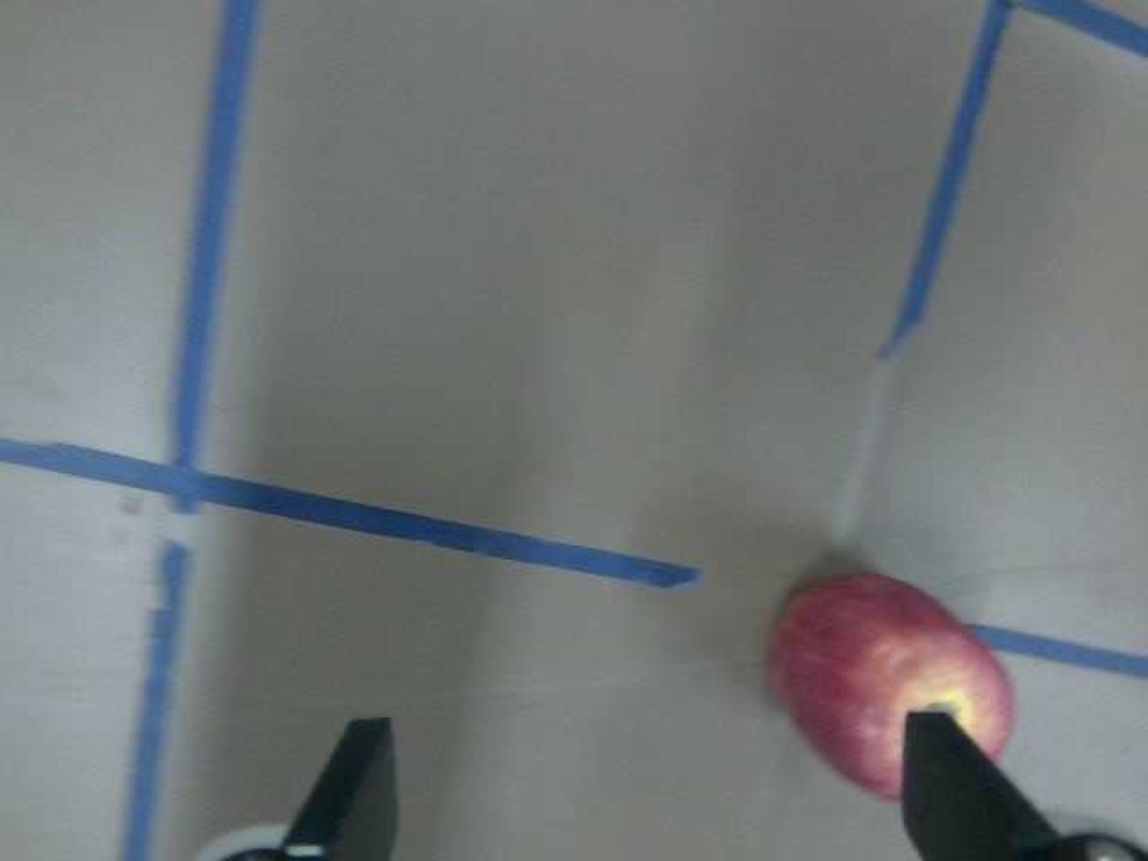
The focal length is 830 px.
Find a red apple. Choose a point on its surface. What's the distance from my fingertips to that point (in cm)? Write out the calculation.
Where the fingertips would meet: pixel (643, 732), depth ≈ 16.0 cm
Red apple: pixel (867, 653), depth ≈ 27.8 cm
Ahead = object depth − fingertip depth = 27.8 − 16.0 = 11.8 cm
Right of the fingertips ≈ 8.4 cm
Down from the fingertips ≈ 1.6 cm
Total distance = √(ahead² + right² + down²) = √(11.8² + 8.4² + 1.6²) = 14.6 cm
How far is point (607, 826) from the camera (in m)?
0.336
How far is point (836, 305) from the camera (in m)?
0.307
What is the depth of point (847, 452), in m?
0.320
